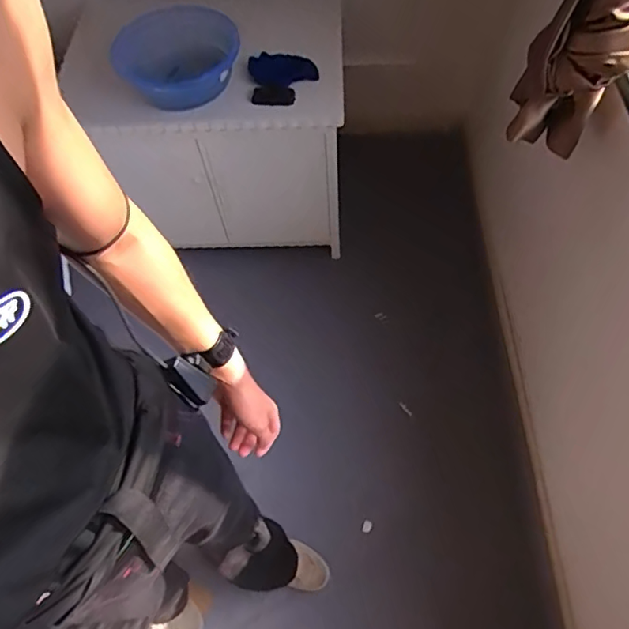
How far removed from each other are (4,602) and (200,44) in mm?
1407

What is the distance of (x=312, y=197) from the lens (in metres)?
1.610

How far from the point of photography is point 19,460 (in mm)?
365

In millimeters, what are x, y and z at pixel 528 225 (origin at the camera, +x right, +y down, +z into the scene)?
(571, -237, 1445)

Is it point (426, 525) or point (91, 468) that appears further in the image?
point (426, 525)

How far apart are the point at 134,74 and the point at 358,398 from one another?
3.692 feet

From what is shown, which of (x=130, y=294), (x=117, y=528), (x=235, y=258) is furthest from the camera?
(x=235, y=258)

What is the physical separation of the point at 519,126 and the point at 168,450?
89.5cm

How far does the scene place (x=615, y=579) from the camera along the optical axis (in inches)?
51.57

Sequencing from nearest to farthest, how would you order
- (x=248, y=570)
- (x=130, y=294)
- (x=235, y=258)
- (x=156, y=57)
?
(x=130, y=294), (x=248, y=570), (x=156, y=57), (x=235, y=258)

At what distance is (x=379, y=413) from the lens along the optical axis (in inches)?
67.11

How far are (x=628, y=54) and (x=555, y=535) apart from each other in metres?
1.145

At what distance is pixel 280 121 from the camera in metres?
1.438

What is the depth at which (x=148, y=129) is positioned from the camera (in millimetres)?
1440

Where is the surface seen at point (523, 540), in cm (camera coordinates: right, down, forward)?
(55.6, 60.0, 144.0)

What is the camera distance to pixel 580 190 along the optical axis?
118.8cm

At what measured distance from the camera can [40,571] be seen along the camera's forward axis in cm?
41.8

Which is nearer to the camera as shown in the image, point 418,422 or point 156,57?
point 156,57

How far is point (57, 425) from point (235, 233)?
1437mm

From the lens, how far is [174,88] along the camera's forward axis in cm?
140.6

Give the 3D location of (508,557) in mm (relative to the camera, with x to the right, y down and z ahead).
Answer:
(514, 644, 1434)

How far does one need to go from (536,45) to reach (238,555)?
47.08 inches
